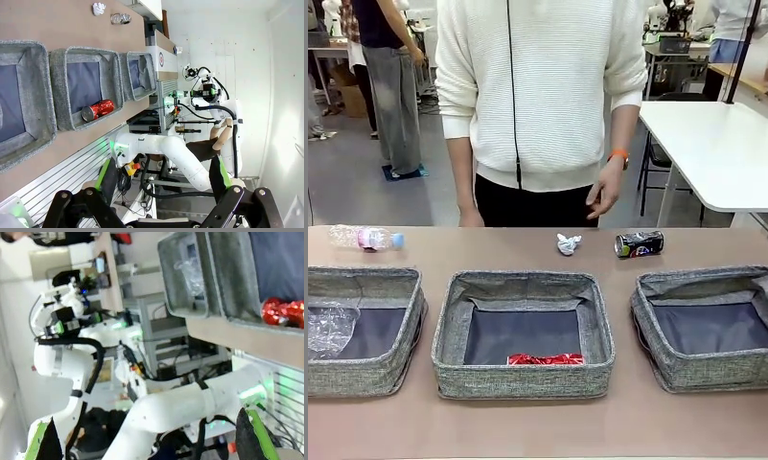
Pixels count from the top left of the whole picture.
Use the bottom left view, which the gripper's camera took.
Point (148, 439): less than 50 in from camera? Yes.
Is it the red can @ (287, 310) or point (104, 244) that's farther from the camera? Point (104, 244).
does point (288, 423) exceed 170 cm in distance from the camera No.
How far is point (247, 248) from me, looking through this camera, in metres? 0.632 m.
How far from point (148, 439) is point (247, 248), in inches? 22.0 in.
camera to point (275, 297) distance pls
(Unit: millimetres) 547 mm.
